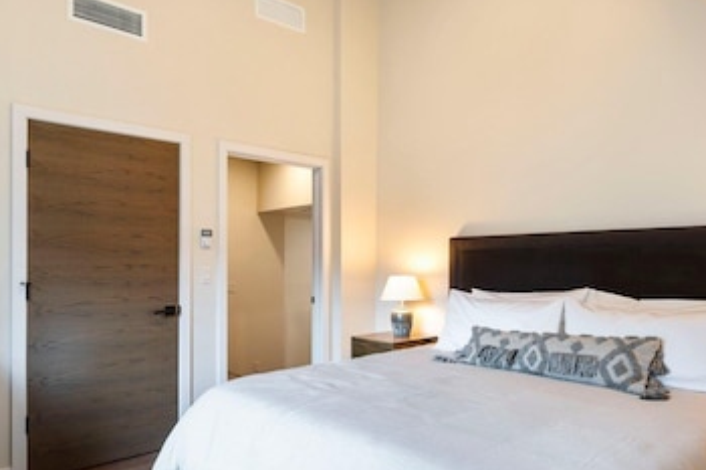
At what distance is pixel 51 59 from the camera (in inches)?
117

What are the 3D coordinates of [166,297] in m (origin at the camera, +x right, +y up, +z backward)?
(-1.21, -0.42, -3.35)

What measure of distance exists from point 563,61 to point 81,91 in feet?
9.56

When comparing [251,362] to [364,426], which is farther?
[251,362]

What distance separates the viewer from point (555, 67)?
3237mm

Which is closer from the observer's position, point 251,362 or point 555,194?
point 555,194

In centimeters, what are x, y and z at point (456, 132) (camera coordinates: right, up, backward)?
(79, 76, -384)

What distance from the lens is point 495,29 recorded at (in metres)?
3.60

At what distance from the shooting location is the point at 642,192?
281cm

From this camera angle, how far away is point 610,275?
282 cm

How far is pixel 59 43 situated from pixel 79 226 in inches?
40.9

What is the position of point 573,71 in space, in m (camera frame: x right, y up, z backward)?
(1.38, 1.00, -3.15)

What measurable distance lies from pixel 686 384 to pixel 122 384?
3052mm

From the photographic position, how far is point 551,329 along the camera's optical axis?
263 centimetres

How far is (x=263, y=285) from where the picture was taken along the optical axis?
213 inches

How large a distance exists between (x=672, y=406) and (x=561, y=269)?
1264 mm

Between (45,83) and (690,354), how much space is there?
3549mm

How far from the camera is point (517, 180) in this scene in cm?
342

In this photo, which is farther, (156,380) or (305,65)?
(305,65)

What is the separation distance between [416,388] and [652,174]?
1.83 m

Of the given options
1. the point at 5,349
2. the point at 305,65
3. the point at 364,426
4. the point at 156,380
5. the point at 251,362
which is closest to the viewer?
the point at 364,426

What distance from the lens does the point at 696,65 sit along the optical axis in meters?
2.63

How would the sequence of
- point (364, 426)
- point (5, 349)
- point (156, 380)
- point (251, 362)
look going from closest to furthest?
1. point (364, 426)
2. point (5, 349)
3. point (156, 380)
4. point (251, 362)
